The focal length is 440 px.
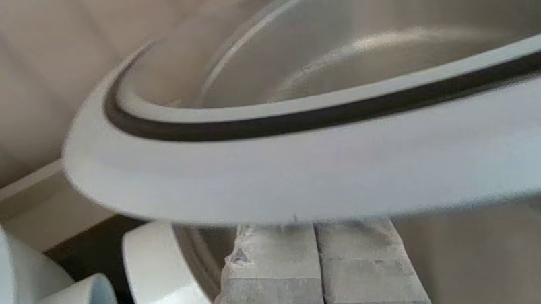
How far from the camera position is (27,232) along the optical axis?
0.437 m

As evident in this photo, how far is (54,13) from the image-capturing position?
383mm

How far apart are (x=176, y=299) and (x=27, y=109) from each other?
287 millimetres

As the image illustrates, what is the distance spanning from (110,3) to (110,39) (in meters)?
0.036

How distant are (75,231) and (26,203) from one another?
73mm

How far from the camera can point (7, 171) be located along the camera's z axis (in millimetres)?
464

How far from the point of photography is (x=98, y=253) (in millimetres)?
396

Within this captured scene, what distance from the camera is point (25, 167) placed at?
0.468 meters

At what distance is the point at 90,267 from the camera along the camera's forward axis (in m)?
0.389

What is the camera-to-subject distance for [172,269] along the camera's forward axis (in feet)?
0.859

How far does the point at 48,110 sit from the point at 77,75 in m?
0.049

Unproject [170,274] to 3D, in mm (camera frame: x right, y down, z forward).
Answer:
(-60, 73, 260)

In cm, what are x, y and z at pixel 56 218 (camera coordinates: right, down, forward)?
(-21.3, 6.6, 43.6)

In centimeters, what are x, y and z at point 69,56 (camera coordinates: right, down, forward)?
(-19.0, -9.0, 41.4)

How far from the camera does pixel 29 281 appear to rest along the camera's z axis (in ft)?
0.918

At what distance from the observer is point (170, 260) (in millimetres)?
265
